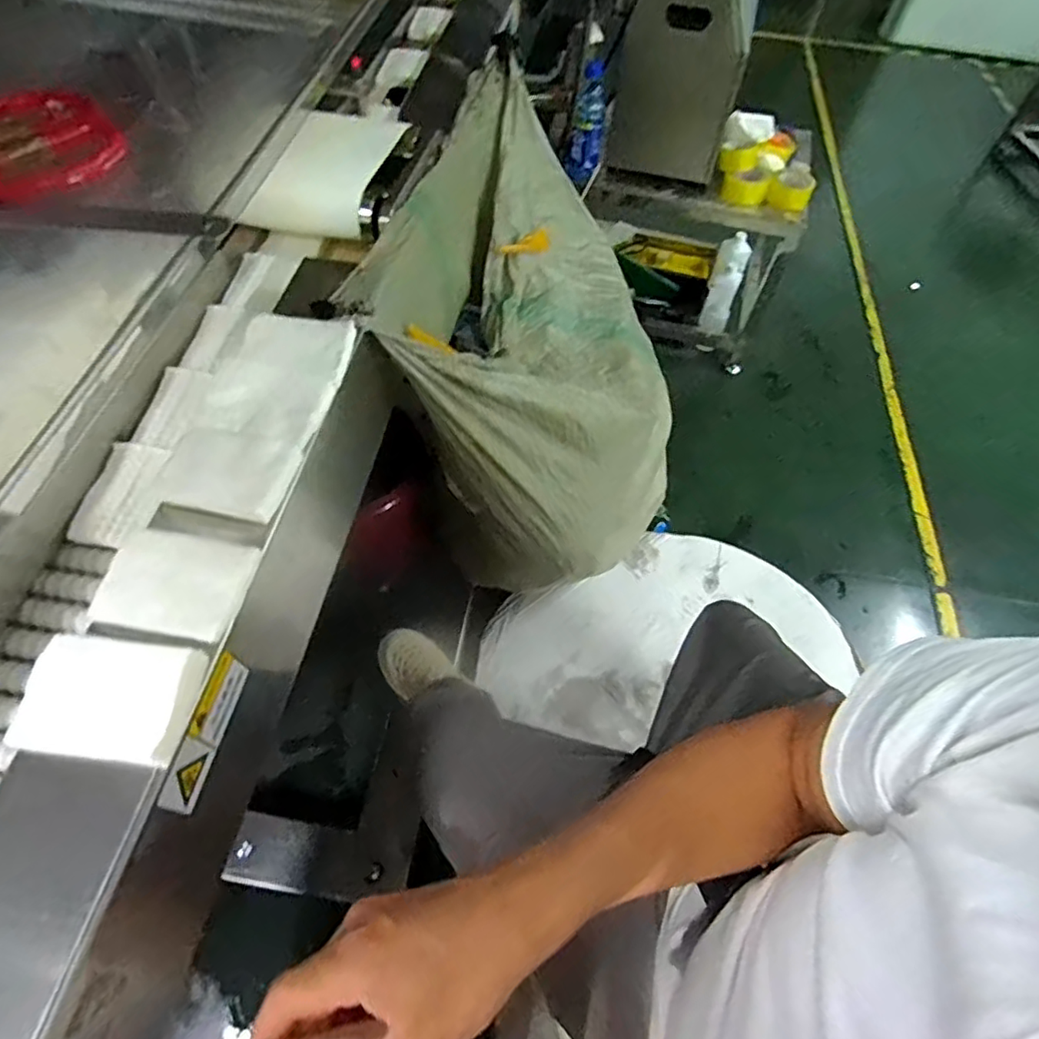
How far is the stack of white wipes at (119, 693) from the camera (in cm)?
39.3
